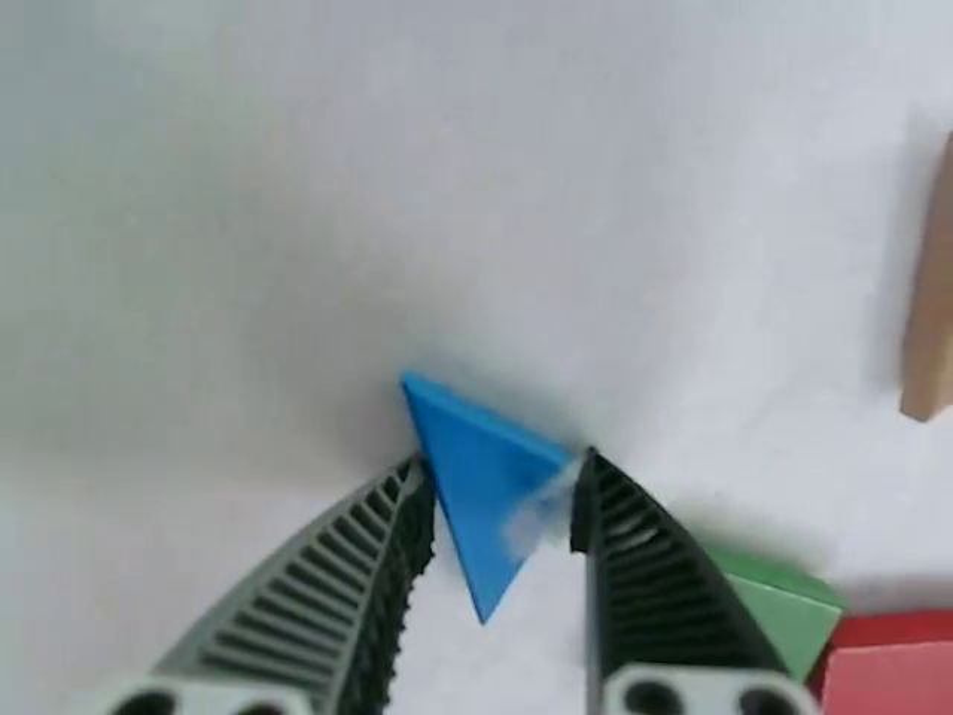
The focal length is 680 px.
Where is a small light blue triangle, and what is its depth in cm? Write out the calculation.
Position in the image: (477, 469)
Endpoints: (439, 500), (570, 456)
Size in pixels = √((570 − 439)² + (500 − 456)²) = 138 px
Real size ≈ 2.5 cm
Depth = focal length × real size / size in pixels = 680 × 2.5 / 138 = 12.3 cm
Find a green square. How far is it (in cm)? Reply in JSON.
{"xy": [775, 611], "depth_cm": 12.9}
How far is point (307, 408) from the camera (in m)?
0.120
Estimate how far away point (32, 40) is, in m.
0.095
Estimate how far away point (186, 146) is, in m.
0.103
